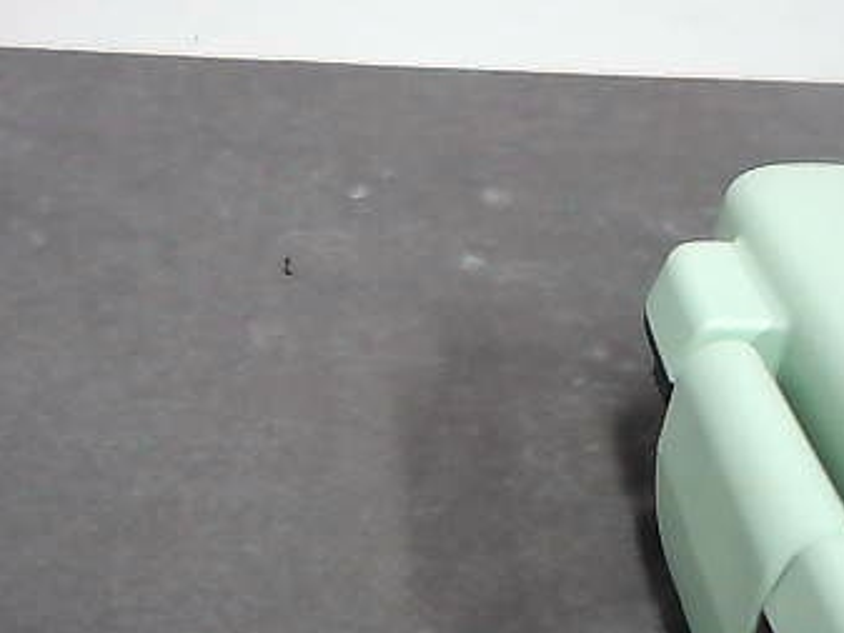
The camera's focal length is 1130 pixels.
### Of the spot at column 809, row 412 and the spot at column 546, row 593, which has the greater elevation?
The spot at column 809, row 412 is higher.

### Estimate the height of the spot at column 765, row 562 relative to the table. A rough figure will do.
Its height is 65 mm.

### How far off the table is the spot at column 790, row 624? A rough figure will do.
Its height is 64 mm.

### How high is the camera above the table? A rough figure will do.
It's 208 mm up.

